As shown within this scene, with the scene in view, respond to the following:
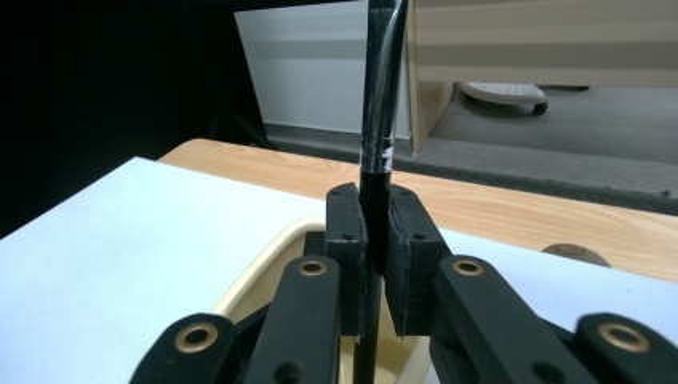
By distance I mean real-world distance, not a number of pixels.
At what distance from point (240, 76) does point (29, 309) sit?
3.852 feet

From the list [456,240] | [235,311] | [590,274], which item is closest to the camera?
[235,311]

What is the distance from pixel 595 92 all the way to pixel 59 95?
2.179m

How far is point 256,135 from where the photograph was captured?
1471mm

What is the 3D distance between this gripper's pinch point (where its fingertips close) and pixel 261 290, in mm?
67

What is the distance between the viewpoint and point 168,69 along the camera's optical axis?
1220 mm

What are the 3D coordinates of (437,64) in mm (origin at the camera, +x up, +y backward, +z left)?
(466, -1273, -363)

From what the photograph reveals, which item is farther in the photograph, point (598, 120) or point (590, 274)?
point (598, 120)

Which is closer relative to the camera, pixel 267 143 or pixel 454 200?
pixel 454 200

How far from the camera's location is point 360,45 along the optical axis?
1311 millimetres

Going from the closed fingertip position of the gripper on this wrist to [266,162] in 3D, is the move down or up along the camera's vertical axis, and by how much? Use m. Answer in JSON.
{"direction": "up", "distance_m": 0.046}

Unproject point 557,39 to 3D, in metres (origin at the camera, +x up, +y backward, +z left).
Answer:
(0.468, -1.059, -0.672)

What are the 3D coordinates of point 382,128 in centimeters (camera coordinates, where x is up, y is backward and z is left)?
(1.5, -8.3, -1.1)

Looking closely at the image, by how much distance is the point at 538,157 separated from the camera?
4.480 feet

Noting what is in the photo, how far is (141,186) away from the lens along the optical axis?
1.438 ft

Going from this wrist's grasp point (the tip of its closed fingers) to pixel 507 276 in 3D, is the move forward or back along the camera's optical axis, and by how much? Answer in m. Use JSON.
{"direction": "forward", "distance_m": 0.136}

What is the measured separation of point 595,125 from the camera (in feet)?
4.822

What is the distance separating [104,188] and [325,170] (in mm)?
291

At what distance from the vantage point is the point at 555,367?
0.046 meters

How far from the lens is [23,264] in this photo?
349mm

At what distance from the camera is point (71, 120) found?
984 mm

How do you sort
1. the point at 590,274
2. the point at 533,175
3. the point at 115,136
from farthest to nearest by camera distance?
the point at 533,175 → the point at 115,136 → the point at 590,274

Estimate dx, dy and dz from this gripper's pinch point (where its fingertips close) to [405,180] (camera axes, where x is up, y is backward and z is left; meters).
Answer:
(0.020, -0.278, -0.066)

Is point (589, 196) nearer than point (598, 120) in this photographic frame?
Yes

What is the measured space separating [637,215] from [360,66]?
1.192 m

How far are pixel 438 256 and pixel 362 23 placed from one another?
134.2 cm

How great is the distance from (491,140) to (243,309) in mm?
1570
